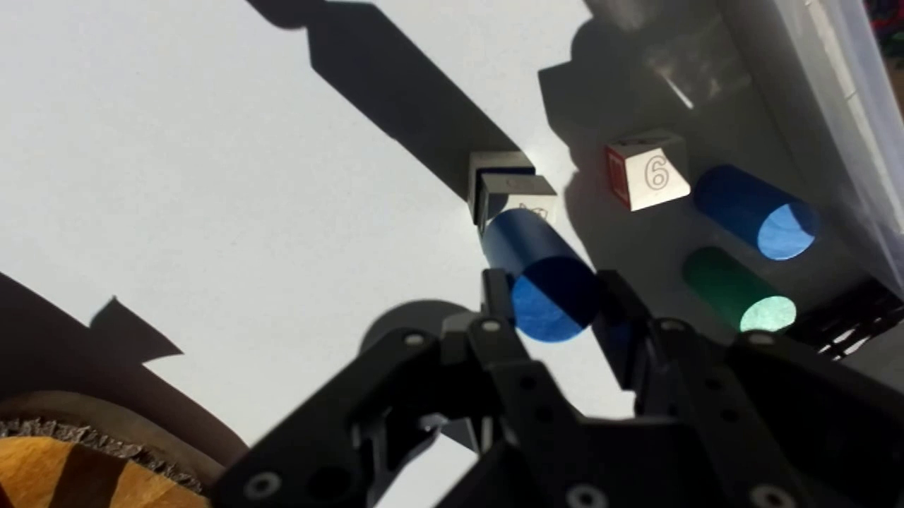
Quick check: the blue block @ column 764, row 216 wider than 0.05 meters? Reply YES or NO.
NO
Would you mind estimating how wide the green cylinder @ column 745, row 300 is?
0.028 meters
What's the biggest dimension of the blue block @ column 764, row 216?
Roughly 0.064 meters.
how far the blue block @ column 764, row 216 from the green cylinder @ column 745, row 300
Looks like 0.047 meters.
